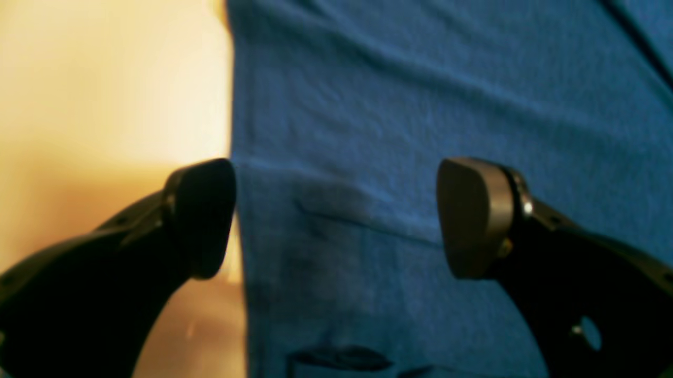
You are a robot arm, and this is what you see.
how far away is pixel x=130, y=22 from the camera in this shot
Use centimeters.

17.3 cm

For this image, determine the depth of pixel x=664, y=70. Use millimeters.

192 mm

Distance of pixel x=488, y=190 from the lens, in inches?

2.7 in

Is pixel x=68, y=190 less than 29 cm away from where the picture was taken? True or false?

true

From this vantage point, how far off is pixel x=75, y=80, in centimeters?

16.9 cm

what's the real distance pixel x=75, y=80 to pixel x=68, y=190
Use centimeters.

6.6 cm

